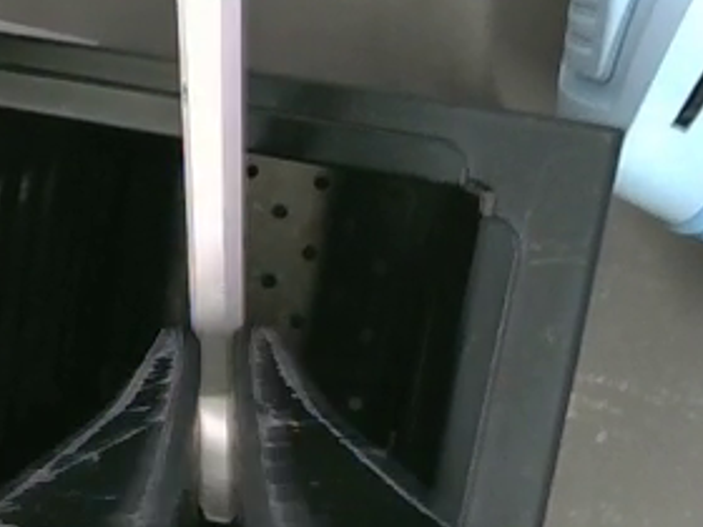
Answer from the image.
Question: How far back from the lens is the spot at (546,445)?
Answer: About 13.5 centimetres.

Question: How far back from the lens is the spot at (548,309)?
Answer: About 13.3 centimetres.

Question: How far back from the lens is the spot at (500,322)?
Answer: About 13.3 centimetres.

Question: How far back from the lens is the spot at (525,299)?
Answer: About 13.2 centimetres.

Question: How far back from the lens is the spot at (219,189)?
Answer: About 11.9 centimetres.

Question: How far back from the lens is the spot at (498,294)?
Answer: About 13.2 centimetres.

